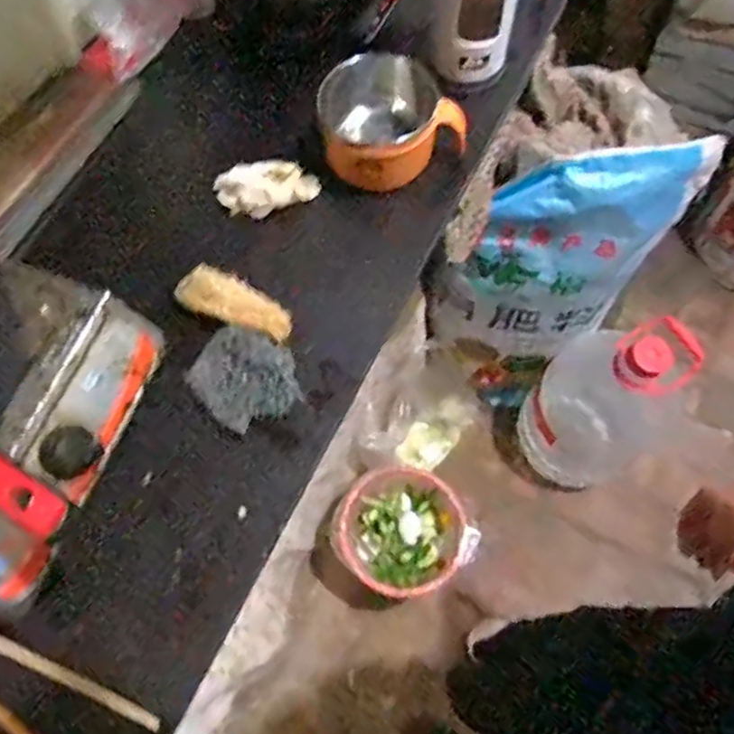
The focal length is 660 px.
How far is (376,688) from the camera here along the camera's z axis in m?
1.230

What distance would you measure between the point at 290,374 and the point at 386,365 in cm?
65.0

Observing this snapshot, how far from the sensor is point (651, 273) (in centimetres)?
153.0

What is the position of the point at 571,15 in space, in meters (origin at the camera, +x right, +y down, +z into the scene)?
(0.557, -0.957, 1.735)

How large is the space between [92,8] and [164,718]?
0.869 m

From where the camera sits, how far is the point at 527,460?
4.500 ft

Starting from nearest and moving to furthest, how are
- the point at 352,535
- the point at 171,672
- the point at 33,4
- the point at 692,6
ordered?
1. the point at 171,672
2. the point at 33,4
3. the point at 352,535
4. the point at 692,6

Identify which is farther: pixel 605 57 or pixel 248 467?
pixel 605 57

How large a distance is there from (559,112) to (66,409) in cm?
76.7

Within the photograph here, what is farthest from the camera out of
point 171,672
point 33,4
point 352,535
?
point 352,535

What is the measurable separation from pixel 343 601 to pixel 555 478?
0.492 m

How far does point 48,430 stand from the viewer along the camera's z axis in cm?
58.4

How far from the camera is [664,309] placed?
160.2 cm

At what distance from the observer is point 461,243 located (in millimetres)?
931

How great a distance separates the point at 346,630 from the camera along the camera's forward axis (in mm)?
1257

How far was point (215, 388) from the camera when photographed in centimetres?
68.3

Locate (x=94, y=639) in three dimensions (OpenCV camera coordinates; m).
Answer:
(-0.238, 0.236, 0.586)

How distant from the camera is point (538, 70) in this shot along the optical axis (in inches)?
36.02

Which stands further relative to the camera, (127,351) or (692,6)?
(692,6)

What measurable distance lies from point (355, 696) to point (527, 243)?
855mm

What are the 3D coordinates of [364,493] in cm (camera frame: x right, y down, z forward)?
(-0.5, 22.5, 119.9)

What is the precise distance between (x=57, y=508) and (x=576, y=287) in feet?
2.588

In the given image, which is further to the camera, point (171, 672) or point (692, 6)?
point (692, 6)
